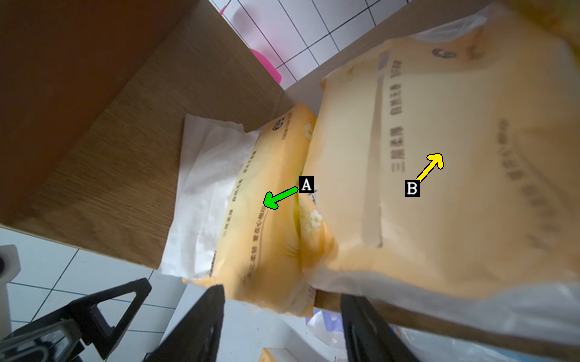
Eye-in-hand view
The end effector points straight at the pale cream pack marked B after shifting 0.05m right and 0.07m up.
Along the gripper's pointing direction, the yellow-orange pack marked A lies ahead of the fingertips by 0.03m.
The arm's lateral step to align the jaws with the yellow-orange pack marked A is 0.01m left.
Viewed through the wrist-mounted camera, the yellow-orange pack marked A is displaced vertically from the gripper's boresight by 0.03m up.
